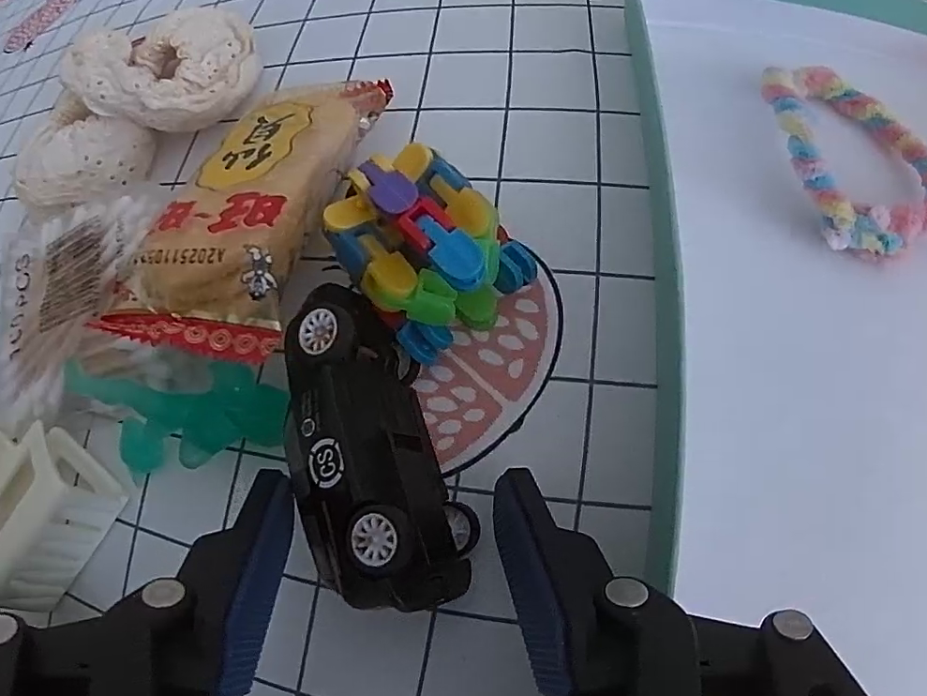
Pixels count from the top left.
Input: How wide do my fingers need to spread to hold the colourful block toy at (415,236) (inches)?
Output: 1.9 inches wide.
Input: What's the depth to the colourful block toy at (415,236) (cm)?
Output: 12.3 centimetres.
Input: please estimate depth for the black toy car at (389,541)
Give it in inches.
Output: I'd say 4.2 inches.
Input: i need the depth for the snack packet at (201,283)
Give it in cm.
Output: Looks like 12.1 centimetres.
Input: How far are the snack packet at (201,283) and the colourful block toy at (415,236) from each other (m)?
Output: Straight line: 0.048 metres.
